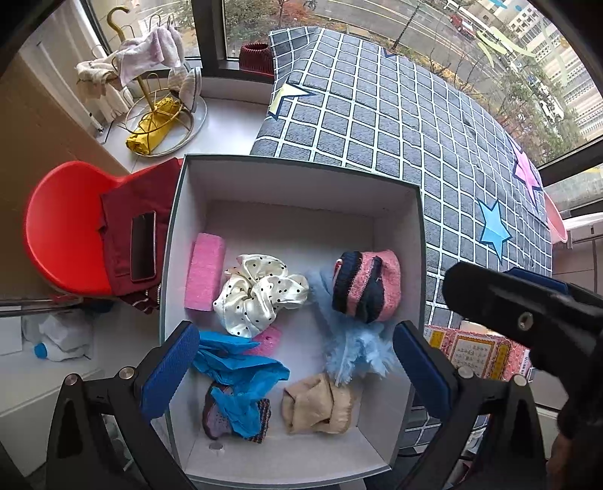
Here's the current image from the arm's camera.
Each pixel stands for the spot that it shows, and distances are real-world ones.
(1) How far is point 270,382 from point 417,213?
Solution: 7.6 inches
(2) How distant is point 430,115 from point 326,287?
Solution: 15.1 inches
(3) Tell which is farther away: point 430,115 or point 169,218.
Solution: point 169,218
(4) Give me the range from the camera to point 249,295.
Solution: 7.9 inches
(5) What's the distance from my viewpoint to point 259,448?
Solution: 7.3 inches
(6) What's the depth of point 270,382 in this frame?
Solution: 6.8 inches
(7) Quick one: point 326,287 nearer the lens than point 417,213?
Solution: no
